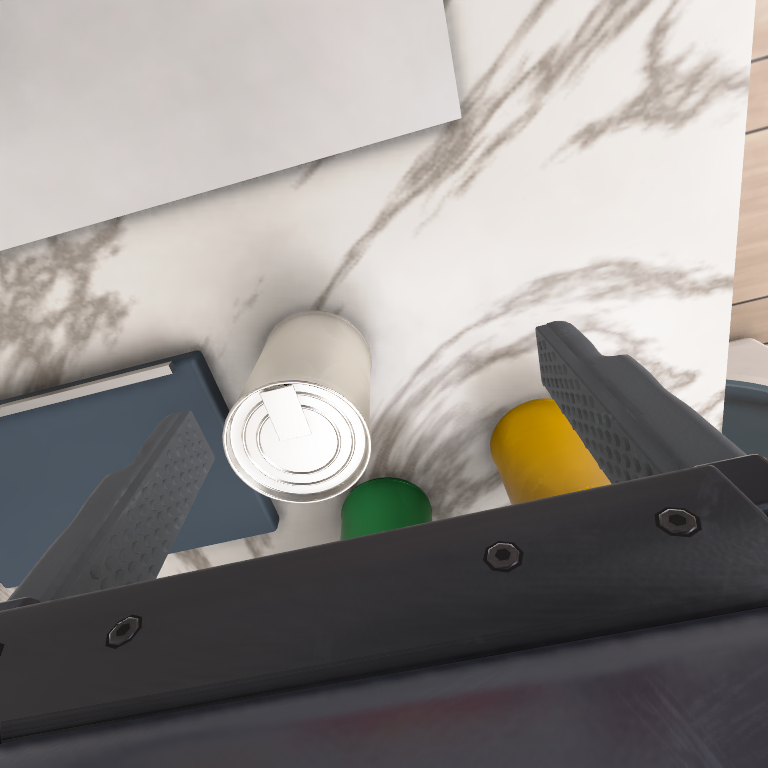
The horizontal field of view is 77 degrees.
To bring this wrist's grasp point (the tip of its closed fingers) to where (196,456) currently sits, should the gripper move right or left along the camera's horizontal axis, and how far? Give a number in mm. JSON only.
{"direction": "left", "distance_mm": 53}

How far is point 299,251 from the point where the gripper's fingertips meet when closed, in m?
0.12

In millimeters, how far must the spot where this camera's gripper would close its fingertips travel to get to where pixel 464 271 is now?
127

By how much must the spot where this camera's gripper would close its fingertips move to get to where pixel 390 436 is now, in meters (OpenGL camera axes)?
(0.010, -0.029, -0.145)

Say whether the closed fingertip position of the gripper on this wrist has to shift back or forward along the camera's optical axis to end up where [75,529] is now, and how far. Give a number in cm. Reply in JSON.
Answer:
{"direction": "back", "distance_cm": 4.5}

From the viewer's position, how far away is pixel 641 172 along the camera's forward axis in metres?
0.23

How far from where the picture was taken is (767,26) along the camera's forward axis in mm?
936

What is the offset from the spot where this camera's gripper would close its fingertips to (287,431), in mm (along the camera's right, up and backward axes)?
(-34, -16, -44)

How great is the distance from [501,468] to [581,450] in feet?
0.17

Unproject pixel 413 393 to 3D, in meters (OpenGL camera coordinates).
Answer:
(0.018, -0.006, -0.287)

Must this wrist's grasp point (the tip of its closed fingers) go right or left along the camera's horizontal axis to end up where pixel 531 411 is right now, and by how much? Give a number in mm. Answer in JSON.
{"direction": "right", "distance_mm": 92}

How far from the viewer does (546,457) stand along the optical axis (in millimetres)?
246

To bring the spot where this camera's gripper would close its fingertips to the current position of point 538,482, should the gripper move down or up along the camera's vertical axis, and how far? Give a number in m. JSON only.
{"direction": "down", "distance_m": 0.045}

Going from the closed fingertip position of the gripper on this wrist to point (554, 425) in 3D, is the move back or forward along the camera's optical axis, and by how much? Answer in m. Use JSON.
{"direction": "forward", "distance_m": 0.109}

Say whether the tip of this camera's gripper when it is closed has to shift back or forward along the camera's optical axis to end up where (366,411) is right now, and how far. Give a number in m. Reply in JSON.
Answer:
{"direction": "forward", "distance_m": 0.053}

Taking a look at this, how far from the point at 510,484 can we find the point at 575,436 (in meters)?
0.04

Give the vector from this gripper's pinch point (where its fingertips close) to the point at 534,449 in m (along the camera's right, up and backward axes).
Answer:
(0.086, -0.031, -0.100)

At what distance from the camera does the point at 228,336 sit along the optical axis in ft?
0.88

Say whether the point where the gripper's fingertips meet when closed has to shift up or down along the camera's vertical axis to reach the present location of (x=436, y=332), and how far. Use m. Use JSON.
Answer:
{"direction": "up", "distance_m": 0.033}

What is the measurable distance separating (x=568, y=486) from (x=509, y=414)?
7.4cm
